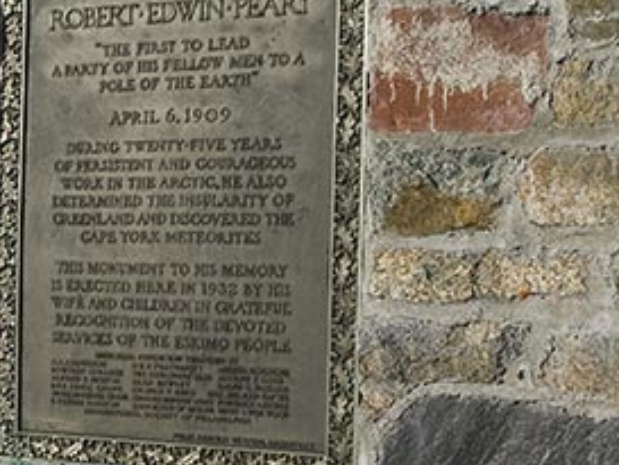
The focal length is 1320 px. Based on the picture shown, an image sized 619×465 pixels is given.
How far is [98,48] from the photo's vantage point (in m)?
3.16

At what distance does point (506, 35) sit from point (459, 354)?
0.67 meters

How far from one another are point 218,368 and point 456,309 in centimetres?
58

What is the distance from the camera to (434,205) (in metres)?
2.83

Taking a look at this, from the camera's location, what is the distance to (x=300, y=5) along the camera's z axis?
9.73 ft

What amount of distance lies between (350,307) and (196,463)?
20.7 inches

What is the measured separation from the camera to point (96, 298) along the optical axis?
10.3 ft

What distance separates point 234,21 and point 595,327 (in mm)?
1057

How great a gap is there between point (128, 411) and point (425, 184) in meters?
0.89

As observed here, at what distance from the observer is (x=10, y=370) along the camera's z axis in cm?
321

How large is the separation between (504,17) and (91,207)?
106cm

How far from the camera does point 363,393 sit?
9.41 ft

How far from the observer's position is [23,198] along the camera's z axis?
321 cm

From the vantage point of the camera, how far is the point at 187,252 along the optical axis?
304 cm

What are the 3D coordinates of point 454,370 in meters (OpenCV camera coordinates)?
(0.31, 0.29, 2.80)

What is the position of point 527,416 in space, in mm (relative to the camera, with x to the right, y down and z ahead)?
(450, 382, 2744)

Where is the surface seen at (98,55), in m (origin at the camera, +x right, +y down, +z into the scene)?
(-0.50, -0.42, 3.16)

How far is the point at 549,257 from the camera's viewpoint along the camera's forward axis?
2.75m
